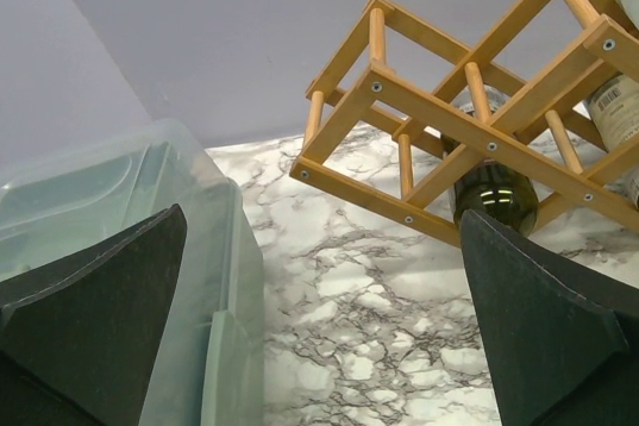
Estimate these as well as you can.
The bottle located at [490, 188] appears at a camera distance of 0.391 m.
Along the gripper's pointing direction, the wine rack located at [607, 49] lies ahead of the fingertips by 0.164 m.
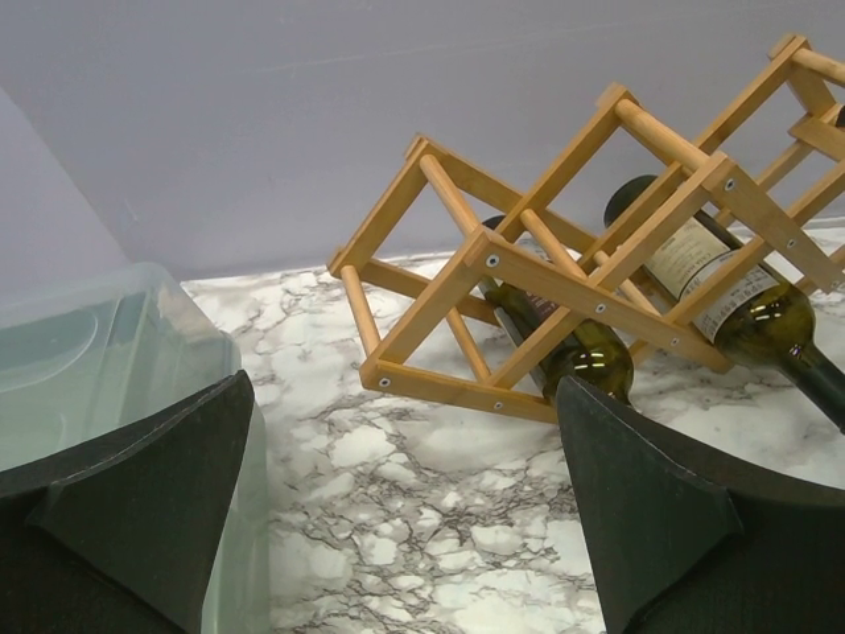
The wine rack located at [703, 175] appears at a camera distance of 0.296 m.
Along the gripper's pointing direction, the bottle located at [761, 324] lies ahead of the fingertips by 0.164 m.
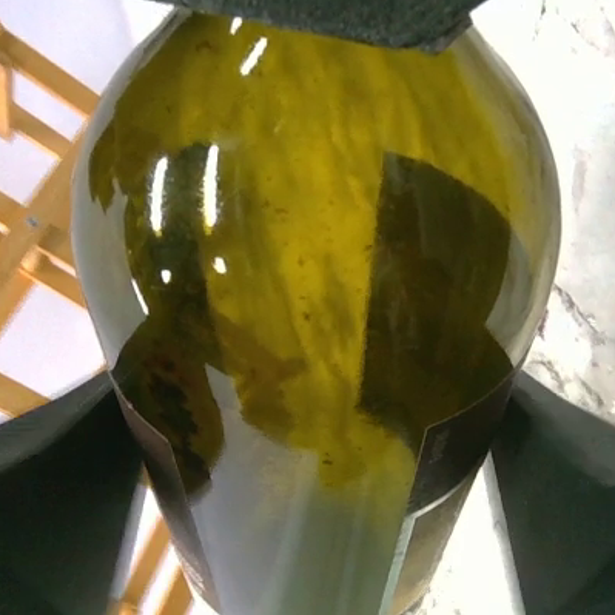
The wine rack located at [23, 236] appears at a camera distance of 0.407 m.
